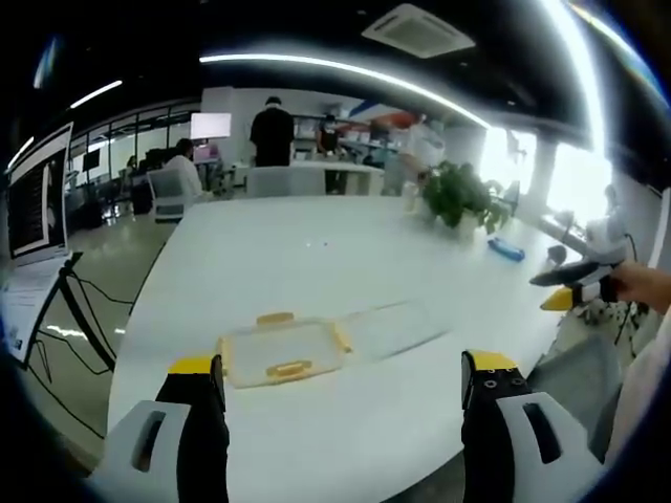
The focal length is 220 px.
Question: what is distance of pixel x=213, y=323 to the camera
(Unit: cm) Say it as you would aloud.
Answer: thirty-two centimetres

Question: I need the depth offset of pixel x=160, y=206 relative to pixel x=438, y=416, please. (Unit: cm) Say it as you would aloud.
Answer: one hundred forty-one centimetres

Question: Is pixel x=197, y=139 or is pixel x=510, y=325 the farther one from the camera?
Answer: pixel x=197, y=139

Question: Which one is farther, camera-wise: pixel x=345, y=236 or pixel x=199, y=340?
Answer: pixel x=345, y=236

